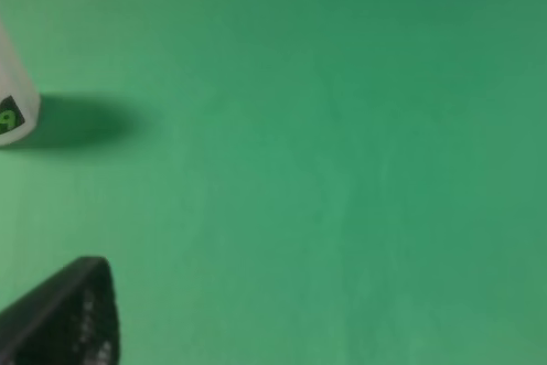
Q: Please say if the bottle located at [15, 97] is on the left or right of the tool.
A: left
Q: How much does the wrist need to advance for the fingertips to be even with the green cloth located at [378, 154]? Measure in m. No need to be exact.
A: 0.33
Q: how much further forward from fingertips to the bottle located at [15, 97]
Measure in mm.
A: 336
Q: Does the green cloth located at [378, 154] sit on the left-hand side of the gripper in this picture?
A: No
